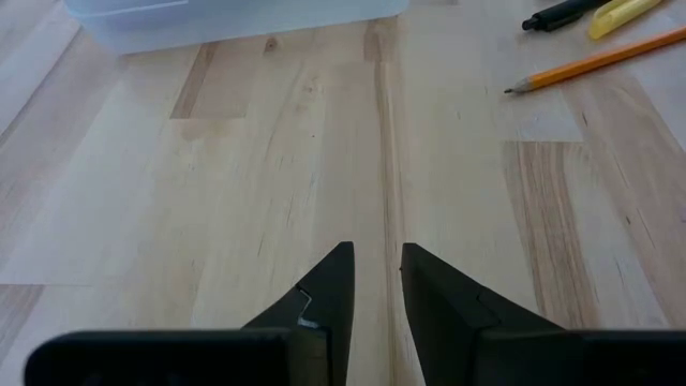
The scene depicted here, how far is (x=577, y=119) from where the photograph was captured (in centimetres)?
18.3

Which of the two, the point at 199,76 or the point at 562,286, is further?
the point at 199,76

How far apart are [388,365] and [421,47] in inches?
7.35

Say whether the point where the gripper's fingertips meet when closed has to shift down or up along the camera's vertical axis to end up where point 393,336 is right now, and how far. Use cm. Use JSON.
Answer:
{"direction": "down", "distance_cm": 3.3}

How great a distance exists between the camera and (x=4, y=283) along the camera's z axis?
147 mm

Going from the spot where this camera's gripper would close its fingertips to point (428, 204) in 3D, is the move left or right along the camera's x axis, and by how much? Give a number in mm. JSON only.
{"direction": "right", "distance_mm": 28}

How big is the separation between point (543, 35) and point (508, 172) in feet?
0.39

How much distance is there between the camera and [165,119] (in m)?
0.20

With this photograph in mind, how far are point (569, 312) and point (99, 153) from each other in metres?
0.23

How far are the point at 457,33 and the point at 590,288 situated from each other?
17.2 cm

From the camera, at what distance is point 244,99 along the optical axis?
20.3cm

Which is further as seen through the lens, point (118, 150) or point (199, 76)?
point (199, 76)

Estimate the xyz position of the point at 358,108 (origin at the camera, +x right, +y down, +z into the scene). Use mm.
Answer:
(7, -49, 195)

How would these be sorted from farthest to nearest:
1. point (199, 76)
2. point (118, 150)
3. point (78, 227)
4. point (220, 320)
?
1. point (199, 76)
2. point (118, 150)
3. point (78, 227)
4. point (220, 320)

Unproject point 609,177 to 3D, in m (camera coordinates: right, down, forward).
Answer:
(0.125, -0.009, 0.163)

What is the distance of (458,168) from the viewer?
170mm

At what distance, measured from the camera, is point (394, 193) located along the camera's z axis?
164 millimetres

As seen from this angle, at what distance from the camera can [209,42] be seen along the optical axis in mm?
232

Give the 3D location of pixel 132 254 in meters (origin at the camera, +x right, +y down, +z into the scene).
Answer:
(-0.095, 0.026, 0.153)

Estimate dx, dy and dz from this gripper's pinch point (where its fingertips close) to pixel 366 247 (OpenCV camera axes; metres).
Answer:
(-0.001, 0.003, 0.041)

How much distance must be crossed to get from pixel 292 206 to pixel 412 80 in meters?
0.11

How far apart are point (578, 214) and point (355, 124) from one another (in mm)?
115

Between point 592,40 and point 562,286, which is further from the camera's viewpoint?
point 592,40

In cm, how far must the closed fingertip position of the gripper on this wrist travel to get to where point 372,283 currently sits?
3.6

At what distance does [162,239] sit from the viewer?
0.16 meters

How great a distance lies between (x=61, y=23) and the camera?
0.25m

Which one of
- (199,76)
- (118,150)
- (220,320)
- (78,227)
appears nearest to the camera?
(220,320)
